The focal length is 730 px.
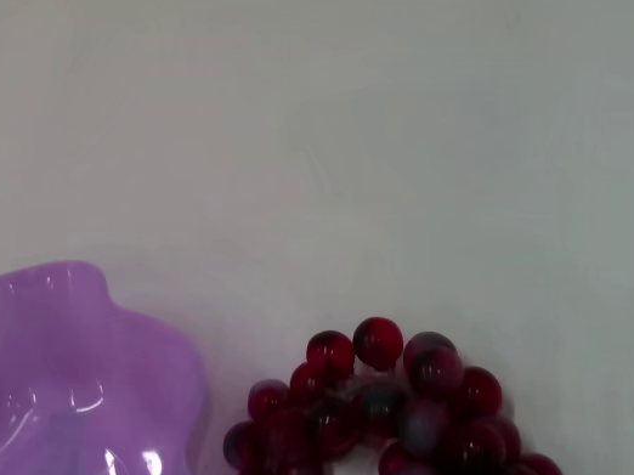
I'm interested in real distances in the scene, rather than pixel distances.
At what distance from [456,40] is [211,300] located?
17.4 cm

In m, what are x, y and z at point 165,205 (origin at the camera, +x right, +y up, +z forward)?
(-0.080, 0.017, 0.389)

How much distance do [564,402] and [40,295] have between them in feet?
0.72

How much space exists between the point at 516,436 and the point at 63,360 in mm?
206

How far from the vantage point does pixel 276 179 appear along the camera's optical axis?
367 mm

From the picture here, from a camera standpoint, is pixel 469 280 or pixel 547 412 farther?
pixel 469 280

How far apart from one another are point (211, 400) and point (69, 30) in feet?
1.02

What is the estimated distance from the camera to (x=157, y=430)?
32.0 cm

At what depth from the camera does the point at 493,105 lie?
1.106ft

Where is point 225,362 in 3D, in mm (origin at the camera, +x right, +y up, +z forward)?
(-41, -56, 326)

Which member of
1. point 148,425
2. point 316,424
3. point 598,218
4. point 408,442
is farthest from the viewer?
point 148,425

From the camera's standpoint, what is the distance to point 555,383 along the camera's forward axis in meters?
0.27

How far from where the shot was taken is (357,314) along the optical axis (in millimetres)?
312

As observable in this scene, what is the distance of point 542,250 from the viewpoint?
0.960 feet

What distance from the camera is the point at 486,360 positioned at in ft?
0.92

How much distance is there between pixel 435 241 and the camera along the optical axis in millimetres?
314

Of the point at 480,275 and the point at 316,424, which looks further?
the point at 480,275

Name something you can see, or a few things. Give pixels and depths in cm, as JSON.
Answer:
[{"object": "grapes", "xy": [422, 435], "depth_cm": 22.6}]
